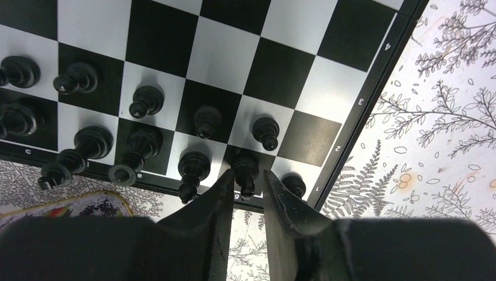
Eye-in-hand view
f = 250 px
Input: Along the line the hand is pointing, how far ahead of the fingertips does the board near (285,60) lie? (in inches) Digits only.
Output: 1.5
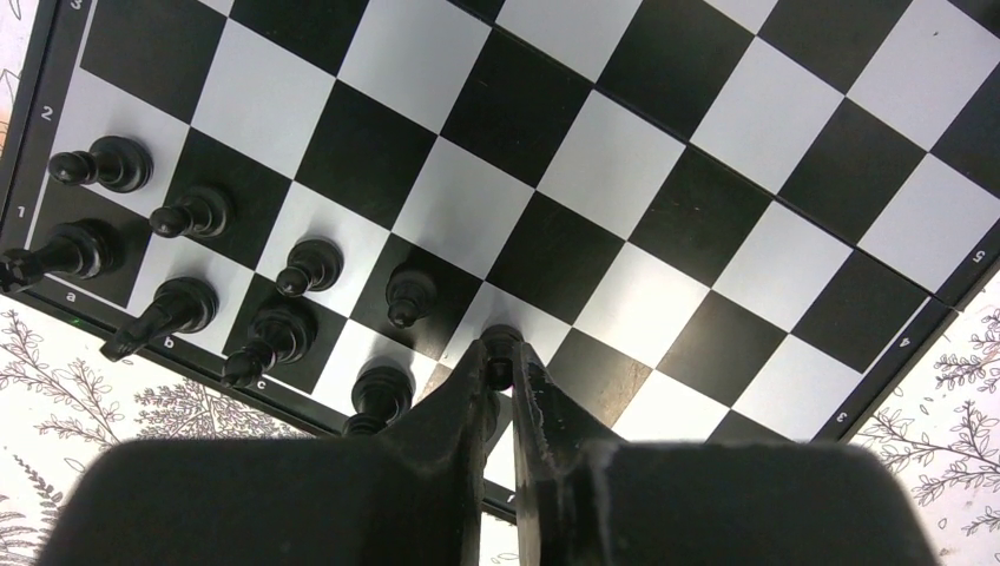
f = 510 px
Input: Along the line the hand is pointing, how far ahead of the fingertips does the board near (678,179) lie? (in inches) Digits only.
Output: 1.5
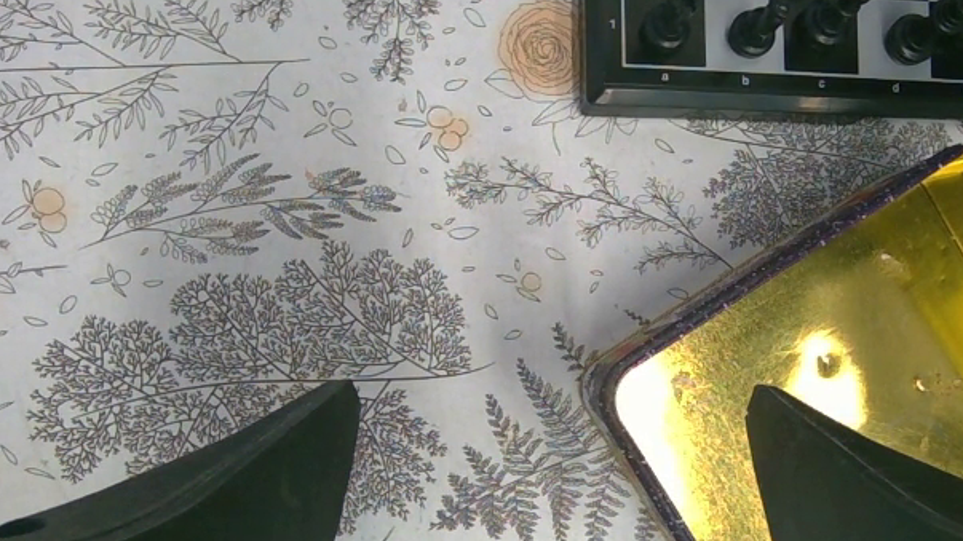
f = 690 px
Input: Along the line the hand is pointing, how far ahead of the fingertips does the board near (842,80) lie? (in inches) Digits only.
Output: 6.3
